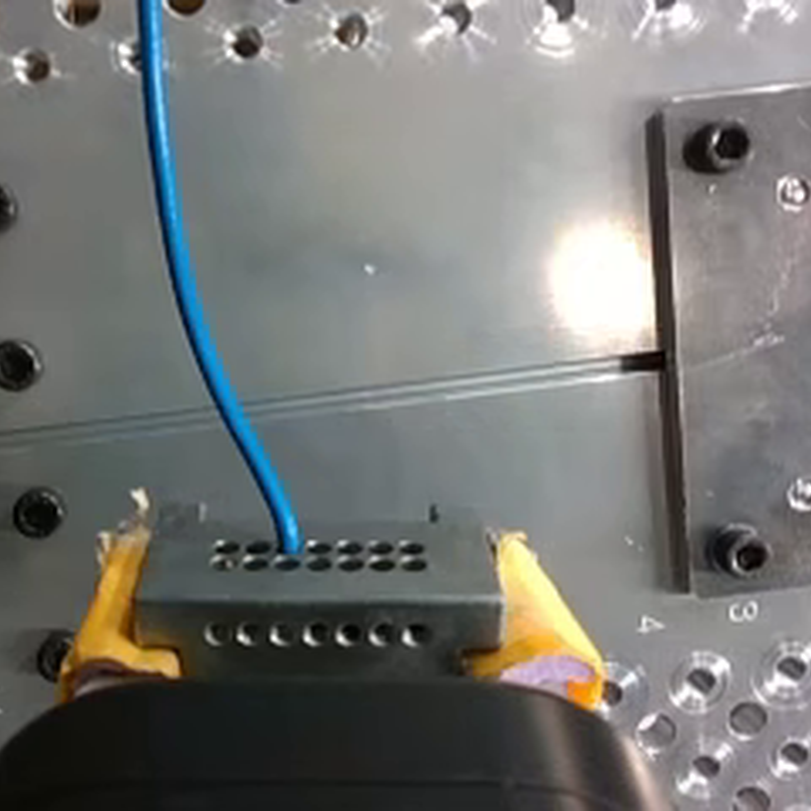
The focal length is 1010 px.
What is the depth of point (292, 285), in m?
0.201
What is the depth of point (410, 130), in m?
0.197
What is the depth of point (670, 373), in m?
0.206
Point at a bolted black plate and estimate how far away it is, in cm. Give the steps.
Position in the image: (789, 231)
Endpoints: (782, 88), (795, 581)
Size in the image = √((795 − 782)² + (581 − 88)²) = 493 px
True size ≈ 9.8 cm
Distance = focal length × true size / size in the image = 1010 × 9.8 / 493 = 20.1 cm
